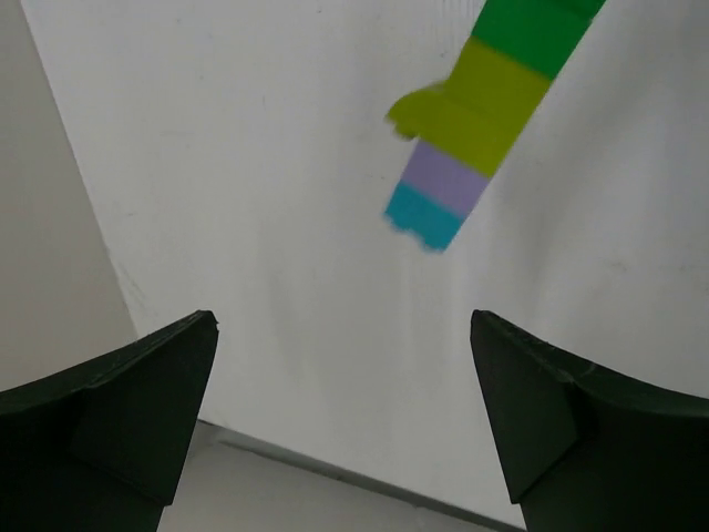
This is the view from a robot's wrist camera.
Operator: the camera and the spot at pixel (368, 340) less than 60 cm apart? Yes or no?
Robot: Yes.
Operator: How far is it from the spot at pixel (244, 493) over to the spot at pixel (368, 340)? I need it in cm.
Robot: ~33.8 cm.
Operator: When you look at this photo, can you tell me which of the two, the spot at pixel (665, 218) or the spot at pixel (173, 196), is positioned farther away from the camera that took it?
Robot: The spot at pixel (173, 196).
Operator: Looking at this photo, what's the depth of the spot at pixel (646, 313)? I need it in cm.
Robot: ~28.6 cm.
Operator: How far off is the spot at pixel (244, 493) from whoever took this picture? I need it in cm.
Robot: ~58.1 cm.
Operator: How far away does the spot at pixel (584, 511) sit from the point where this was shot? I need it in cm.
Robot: ~7.8 cm.
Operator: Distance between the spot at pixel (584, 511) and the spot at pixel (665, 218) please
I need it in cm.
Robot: ~24.5 cm.
